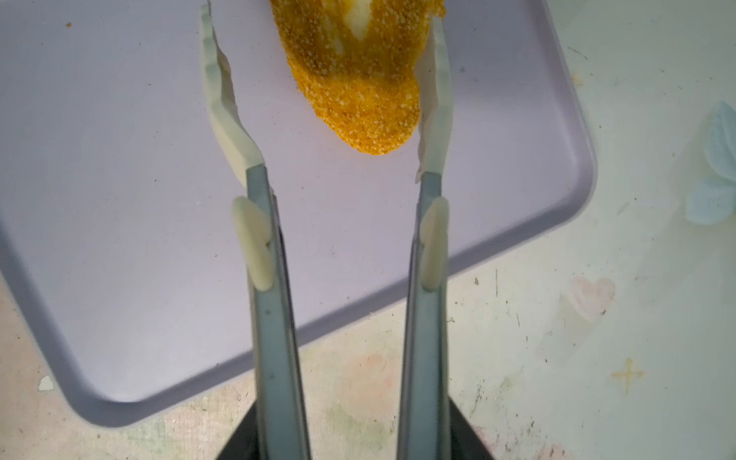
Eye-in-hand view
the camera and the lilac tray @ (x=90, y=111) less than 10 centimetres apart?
No.
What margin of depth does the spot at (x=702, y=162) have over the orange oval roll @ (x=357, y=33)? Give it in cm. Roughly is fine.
10 centimetres.
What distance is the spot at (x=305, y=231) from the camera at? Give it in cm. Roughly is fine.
23 centimetres.
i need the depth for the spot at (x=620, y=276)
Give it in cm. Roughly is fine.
27 centimetres.
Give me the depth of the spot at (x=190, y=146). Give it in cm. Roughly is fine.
21 centimetres.
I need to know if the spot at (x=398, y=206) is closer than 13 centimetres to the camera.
No.
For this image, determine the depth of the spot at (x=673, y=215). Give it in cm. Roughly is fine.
27 centimetres.
